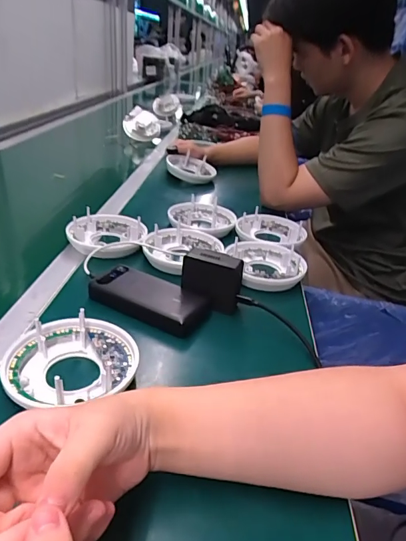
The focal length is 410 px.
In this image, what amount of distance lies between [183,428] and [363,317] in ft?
2.295

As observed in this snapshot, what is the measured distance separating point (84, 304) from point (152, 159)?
3.126 feet

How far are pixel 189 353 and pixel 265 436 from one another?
0.569 ft

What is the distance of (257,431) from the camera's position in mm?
326

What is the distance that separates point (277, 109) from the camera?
83.6 centimetres

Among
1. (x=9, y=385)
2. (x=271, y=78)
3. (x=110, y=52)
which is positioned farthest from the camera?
(x=110, y=52)

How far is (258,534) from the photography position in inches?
12.20

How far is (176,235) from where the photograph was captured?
0.722 m

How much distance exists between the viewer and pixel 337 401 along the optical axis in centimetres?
34.2

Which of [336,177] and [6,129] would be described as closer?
[336,177]

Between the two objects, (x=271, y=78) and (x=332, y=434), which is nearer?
(x=332, y=434)

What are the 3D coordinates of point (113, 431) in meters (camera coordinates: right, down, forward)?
(-0.056, 0.101, 0.260)

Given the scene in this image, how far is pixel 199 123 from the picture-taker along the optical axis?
1526 millimetres

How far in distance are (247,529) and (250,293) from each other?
350mm

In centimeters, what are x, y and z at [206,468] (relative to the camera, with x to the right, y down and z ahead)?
(0.3, 15.5, 32.3)

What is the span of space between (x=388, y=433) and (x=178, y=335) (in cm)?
25.3

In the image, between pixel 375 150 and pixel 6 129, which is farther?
pixel 6 129

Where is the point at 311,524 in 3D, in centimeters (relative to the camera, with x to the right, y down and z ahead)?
(8.3, 19.5, 31.8)

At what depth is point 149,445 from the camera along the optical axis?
11.95 inches

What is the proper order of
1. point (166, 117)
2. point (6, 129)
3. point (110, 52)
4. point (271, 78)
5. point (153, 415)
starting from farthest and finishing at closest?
point (110, 52), point (166, 117), point (6, 129), point (271, 78), point (153, 415)

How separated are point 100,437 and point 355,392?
0.213 meters

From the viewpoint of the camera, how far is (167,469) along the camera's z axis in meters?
0.323

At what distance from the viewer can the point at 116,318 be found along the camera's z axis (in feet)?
1.756
